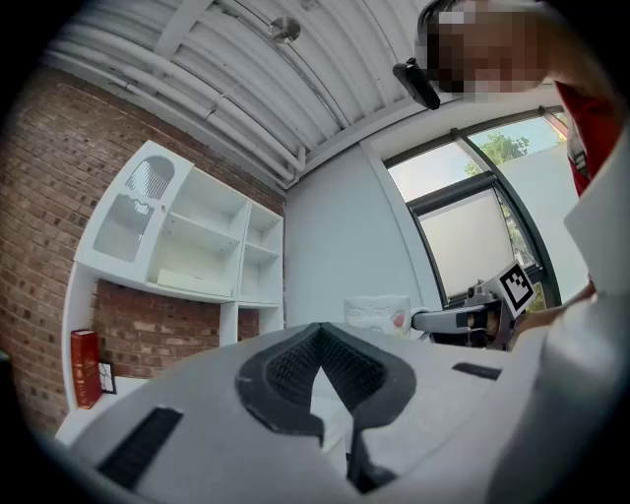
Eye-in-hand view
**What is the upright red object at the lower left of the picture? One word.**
Book

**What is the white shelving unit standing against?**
It's against a brick wall.

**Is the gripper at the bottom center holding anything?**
Nothing visible in its jaws

**Compute the depth of pixel (423, 288) in camera coordinates. Reply in plain English.**
It's about 0.703 m away.

